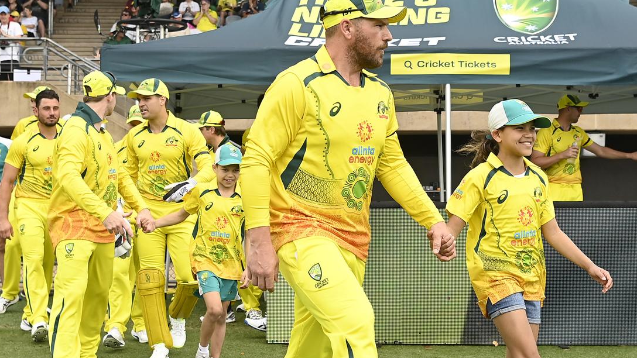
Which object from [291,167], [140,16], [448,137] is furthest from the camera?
[140,16]

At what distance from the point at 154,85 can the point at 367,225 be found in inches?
162

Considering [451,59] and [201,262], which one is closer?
[201,262]

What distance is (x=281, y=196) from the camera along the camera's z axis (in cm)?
396

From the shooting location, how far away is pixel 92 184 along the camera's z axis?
19.6 ft

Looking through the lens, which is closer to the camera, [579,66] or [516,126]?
[516,126]

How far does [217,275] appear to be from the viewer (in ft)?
21.4

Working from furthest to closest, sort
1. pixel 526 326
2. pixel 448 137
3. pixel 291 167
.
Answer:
pixel 448 137, pixel 526 326, pixel 291 167

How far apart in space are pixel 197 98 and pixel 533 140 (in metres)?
7.75

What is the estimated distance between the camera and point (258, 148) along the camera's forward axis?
3795mm

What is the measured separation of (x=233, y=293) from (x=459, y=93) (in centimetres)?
541

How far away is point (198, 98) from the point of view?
12.1 meters

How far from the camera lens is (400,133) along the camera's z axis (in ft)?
66.9

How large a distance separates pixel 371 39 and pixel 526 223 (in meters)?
1.67

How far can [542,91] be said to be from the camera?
441 inches

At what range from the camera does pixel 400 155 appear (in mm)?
4232

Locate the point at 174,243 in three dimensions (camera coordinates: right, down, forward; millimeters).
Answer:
(-1329, 593, 7723)

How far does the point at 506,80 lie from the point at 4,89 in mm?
13420

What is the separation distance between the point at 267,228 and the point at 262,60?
5.15 m

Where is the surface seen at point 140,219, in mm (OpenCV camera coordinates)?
(-1323, 298, 6216)

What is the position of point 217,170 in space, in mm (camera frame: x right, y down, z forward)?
(-824, -69, 6824)

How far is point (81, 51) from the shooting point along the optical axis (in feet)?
73.5

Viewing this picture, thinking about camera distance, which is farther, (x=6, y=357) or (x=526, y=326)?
(x=6, y=357)
